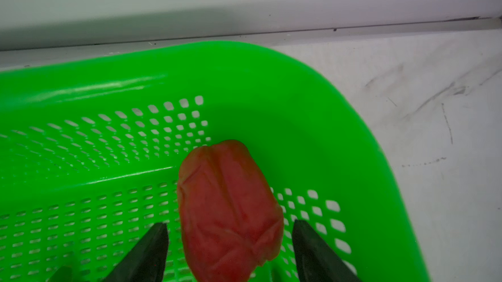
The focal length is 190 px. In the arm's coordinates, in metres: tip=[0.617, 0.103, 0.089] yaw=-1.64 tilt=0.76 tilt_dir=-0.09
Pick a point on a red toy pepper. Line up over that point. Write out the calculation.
Red toy pepper: at (230, 213)
Where the gripper would land: (226, 228)
Offset right in the image ≈ 0.003 m
Offset up in the image ≈ 0.007 m
Image right, in the arm's axes = (cos(yaw), sin(yaw)) = (cos(-1.64), sin(-1.64)) = (-0.069, -0.998)
Image up, in the arm's axes = (-sin(yaw), cos(yaw)) = (0.998, -0.069)
Move = offset right × image right + offset up × image up = 0.003 × (-0.069, -0.998) + 0.007 × (0.998, -0.069) = (0.007, -0.003) m
New position = tip + move = (0.617, 0.103) + (0.007, -0.003) = (0.624, 0.100) m
Length of the move = √(0.007² + (-0.003)²) = 0.008 m
Lined up to begin with (within 0.02 m)? 0.008 < 0.02, so yes
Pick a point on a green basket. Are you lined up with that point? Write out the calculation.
Green basket: at (79, 136)
Where the gripper would land: (226, 228)
Offset right in the image ≈ -0.076 m
Offset up in the image ≈ 0.044 m
Image right, in the arm's axes = (cos(yaw), sin(yaw)) = (cos(-1.64), sin(-1.64)) = (-0.069, -0.998)
Image up, in the arm's axes = (-sin(yaw), cos(yaw)) = (0.998, -0.069)
Move = offset right × image right + offset up × image up = -0.076 × (-0.069, -0.998) + 0.044 × (0.998, -0.069) = (0.049, 0.073) m
New position = tip + move = (0.617, 0.103) + (0.049, 0.073) = (0.666, 0.176) m
Length of the move = √(0.049² + 0.073²) = 0.088 m
Lined up (within 0.02 m)? 0.088 ≥ 0.02, so no
